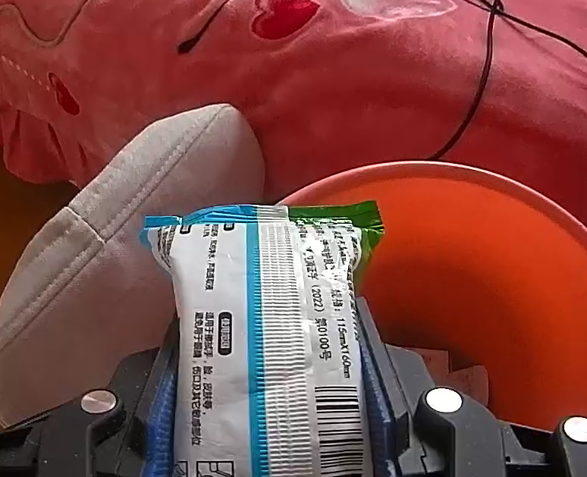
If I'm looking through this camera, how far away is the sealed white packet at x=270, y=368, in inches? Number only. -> 3.5
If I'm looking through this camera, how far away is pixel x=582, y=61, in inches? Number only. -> 11.4
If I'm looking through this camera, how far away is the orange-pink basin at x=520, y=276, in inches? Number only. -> 8.9
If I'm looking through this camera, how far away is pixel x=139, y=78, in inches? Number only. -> 14.5
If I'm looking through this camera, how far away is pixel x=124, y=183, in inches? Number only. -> 9.6
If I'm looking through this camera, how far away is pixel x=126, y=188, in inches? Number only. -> 9.6
